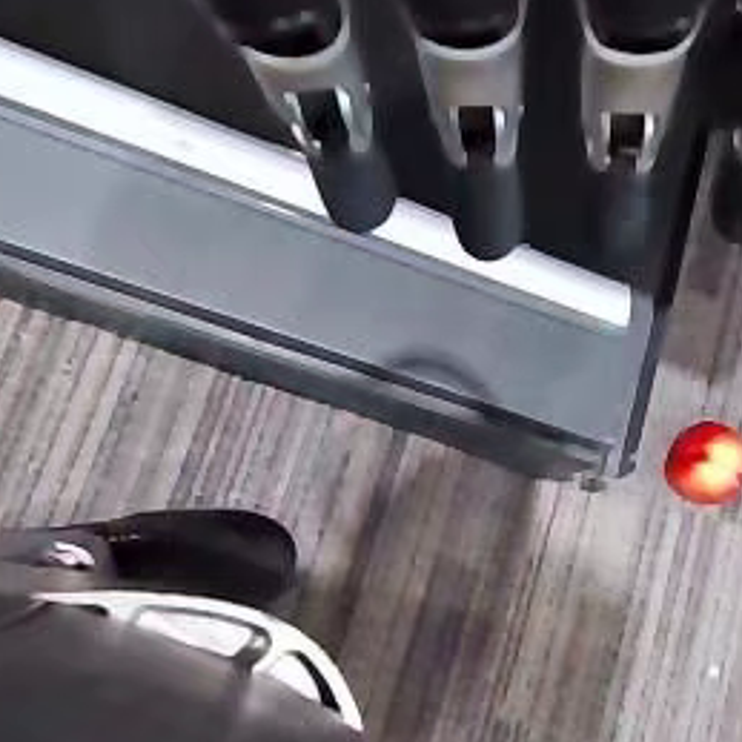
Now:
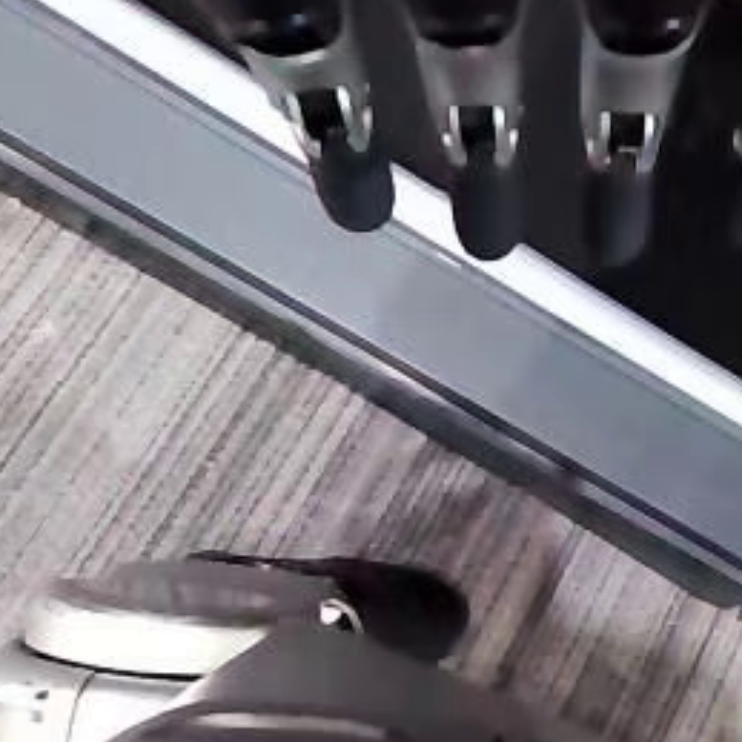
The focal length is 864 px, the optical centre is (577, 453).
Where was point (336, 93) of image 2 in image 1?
on the gripper
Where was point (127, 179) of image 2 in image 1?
out of view
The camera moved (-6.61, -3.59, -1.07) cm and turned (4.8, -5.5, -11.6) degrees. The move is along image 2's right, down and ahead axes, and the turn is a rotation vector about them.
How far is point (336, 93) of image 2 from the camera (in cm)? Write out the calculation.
Same point in image 1: it moves with the camera, so can't triangulate
Depth by eye ~ 14.4 cm
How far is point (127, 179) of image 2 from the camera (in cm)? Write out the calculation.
Same point in image 1: out of view, so can't triangulate
Depth by eye ~ 44.8 cm
